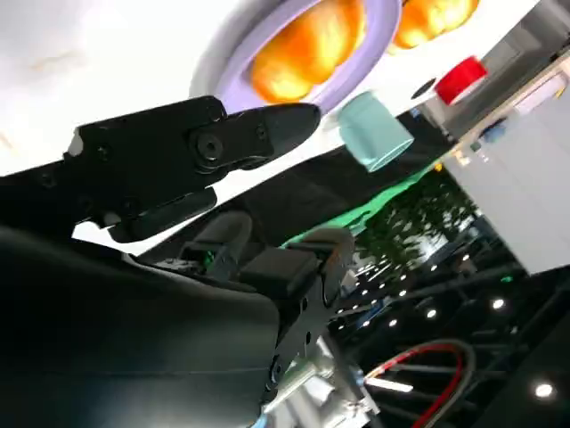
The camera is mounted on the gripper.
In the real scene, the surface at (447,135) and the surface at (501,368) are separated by 11 feet, point to point.
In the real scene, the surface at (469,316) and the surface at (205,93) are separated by 16 feet, point to point.
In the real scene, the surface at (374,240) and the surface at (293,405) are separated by 11 feet, point to point.
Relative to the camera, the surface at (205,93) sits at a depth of 1 foot.
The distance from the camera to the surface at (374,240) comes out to 15 feet.
